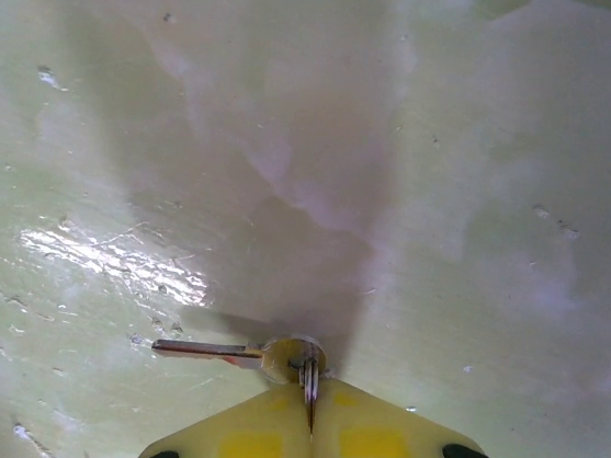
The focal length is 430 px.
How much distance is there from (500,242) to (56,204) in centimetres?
9.0

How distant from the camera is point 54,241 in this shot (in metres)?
0.09

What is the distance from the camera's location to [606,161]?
0.261 ft

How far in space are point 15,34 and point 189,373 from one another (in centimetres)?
7.6

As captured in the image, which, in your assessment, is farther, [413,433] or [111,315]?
[111,315]

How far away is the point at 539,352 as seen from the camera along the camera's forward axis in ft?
0.29

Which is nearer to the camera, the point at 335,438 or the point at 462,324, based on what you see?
the point at 335,438

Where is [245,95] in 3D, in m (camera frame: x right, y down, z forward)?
(-0.011, -0.025, 0.080)

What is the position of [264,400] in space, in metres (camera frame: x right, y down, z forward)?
(-0.008, 0.032, 0.079)

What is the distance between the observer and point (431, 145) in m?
0.08

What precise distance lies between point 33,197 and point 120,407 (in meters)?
0.05

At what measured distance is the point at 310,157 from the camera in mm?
82

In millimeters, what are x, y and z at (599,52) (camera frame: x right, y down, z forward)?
(52, -31, 76)

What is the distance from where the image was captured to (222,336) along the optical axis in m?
0.09

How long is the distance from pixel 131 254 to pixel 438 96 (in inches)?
2.67

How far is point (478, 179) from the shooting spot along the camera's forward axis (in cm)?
8.1

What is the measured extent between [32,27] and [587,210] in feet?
0.36

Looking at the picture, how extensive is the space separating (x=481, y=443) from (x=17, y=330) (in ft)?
0.35

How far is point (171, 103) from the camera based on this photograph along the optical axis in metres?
0.08

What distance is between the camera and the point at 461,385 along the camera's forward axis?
0.09 metres
